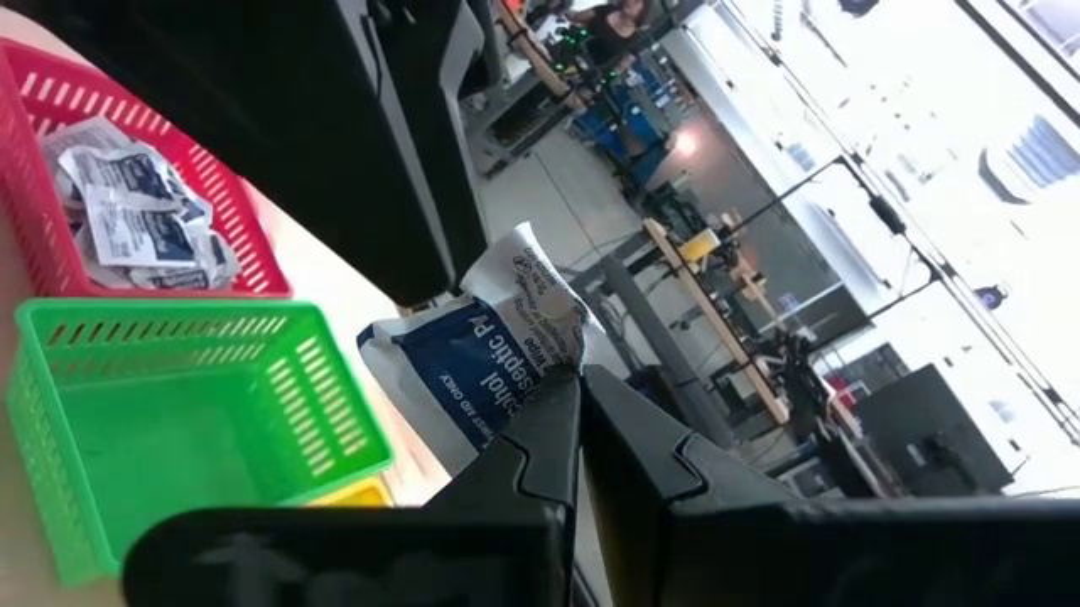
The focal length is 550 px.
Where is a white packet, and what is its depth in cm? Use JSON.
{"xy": [459, 359], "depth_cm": 10.4}
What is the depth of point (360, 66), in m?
0.089
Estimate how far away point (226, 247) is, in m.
0.333
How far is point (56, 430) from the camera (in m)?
0.194
